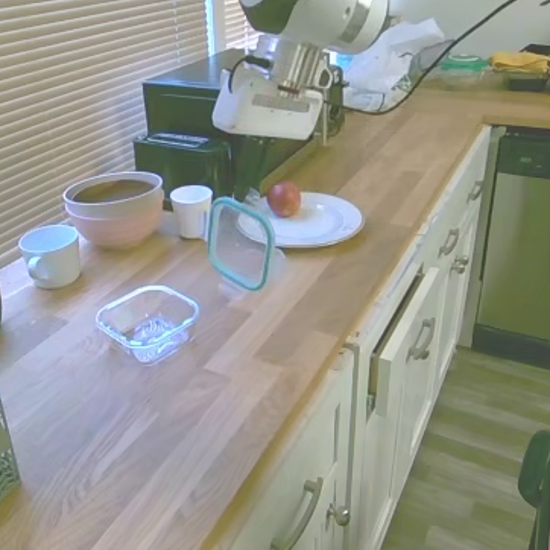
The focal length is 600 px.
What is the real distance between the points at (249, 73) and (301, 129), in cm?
15.8
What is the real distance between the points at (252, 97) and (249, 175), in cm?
11.9
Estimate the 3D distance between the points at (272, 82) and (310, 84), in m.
0.058
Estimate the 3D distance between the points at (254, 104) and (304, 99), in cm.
11.2
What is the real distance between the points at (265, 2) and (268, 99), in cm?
17.0
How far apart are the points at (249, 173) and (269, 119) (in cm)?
8.2
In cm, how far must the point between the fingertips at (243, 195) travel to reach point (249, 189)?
1.9
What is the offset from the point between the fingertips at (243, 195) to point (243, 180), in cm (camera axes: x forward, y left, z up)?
-1.6, 0.1, 2.0
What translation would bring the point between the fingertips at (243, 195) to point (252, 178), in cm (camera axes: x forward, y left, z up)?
-2.1, -1.2, 2.2
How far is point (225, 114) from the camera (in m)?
0.746
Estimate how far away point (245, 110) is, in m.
0.754
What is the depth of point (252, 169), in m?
0.832
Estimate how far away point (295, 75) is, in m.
0.769
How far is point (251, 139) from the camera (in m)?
0.815
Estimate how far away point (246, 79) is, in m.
0.735
